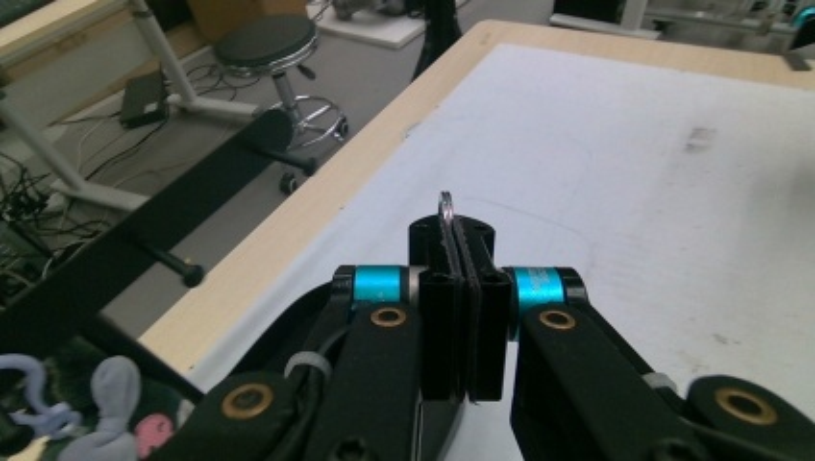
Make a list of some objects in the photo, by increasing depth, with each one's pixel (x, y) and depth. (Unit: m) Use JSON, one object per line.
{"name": "gray plush toy", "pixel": [116, 383], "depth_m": 0.179}
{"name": "black round stool", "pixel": [268, 45], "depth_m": 1.202}
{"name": "black power adapter", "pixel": [145, 102], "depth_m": 1.907}

